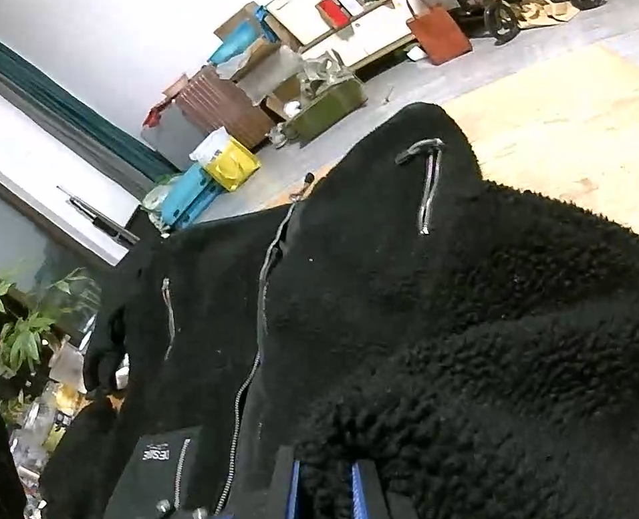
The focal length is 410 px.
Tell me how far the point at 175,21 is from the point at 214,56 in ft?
1.73

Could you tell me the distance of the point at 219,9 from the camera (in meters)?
2.21

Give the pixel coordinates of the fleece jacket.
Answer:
(516, 340)

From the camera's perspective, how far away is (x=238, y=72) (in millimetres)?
2112

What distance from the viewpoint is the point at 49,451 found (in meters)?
0.67

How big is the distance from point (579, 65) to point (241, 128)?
2464mm

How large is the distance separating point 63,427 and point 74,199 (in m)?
2.33

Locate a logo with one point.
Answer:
(157, 454)

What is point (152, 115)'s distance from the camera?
2.74 m

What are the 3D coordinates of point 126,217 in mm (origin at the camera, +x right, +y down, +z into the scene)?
(-1445, -375, 2885)

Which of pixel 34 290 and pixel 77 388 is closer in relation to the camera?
pixel 77 388

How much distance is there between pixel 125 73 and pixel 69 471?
2917 mm

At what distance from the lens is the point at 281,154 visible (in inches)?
92.52

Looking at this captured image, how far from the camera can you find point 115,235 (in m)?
2.73

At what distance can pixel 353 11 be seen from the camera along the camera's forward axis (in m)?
2.01

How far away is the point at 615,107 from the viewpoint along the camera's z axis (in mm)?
303

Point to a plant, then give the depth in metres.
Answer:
(28, 326), 0.760 metres

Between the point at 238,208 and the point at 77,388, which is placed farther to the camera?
the point at 238,208

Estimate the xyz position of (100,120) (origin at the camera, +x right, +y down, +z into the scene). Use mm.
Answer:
(-1693, -1192, 2819)
